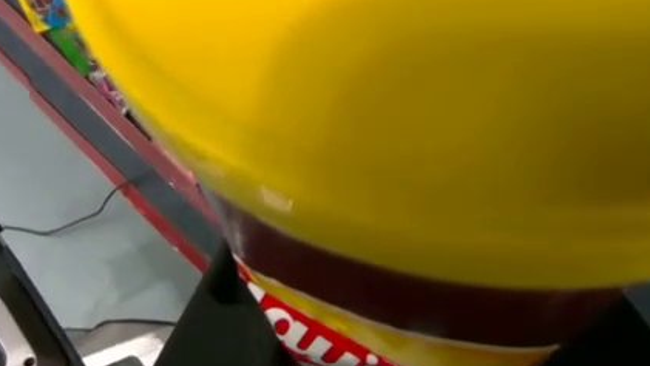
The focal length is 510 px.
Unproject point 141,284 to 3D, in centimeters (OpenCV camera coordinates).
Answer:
(-42.7, 23.9, 121.0)

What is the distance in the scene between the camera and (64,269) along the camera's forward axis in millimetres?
1231

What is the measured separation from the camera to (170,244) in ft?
4.041

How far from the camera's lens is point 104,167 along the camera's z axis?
1.267 m

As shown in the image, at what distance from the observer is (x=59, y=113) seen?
1.326 metres

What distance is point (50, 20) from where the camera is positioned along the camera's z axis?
0.886m

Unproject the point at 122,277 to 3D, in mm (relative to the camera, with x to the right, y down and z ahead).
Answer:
(-473, 222, 1218)

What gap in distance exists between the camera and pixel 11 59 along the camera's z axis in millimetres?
1392

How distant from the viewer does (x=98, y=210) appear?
4.154 ft

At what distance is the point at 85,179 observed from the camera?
129.4 cm

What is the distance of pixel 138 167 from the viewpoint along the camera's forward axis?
1.204 metres

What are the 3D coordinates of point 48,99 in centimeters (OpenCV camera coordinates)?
(-71.3, -21.6, 134.2)
